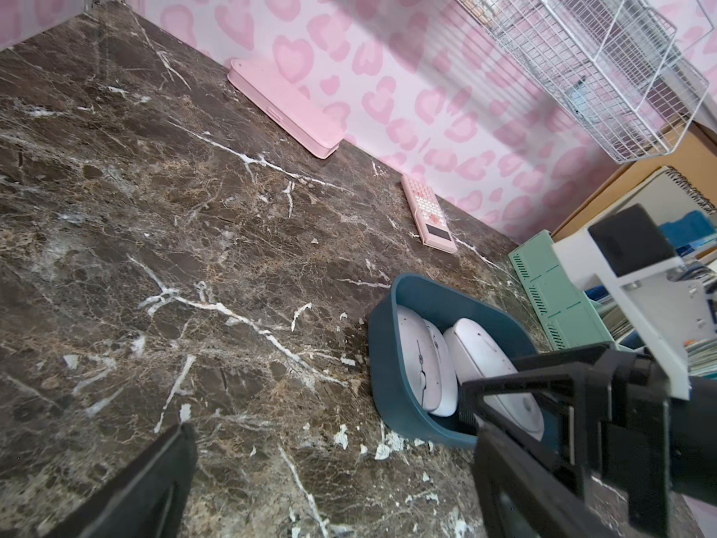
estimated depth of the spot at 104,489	61 mm.
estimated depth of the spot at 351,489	251 mm.
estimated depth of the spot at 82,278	218 mm.
